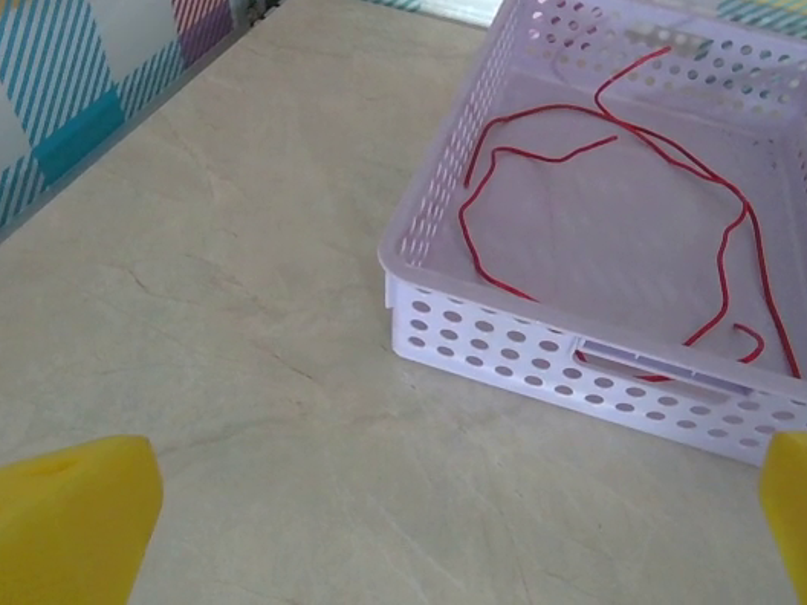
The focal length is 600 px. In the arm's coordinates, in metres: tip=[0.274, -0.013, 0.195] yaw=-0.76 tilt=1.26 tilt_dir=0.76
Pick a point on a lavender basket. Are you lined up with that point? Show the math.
Lavender basket: pixel (586, 364)
Where the gripper would land if lowered vertically: below the image
Error right in the image: about 0.079 m
Error up in the image: about 0.115 m
Image right, in the arm's axes = (cos(yaw), sin(yaw)) = (cos(-0.76), sin(-0.76)) = (0.725, -0.689)
Image up, in the arm's axes = (-sin(yaw), cos(yaw)) = (0.689, 0.725)
Move = error right * image right + error up * image up = 0.079 * (0.725, -0.689) + 0.115 * (0.689, 0.725) = (0.137, 0.029) m
New position = tip + move = (0.274, -0.013) + (0.137, 0.029) = (0.411, 0.016) m
Length of the move = sqrt(0.137^2 + 0.029^2) = 0.140 m
Lined up (within 0.02 m)? 0.140 >= 0.02, so no
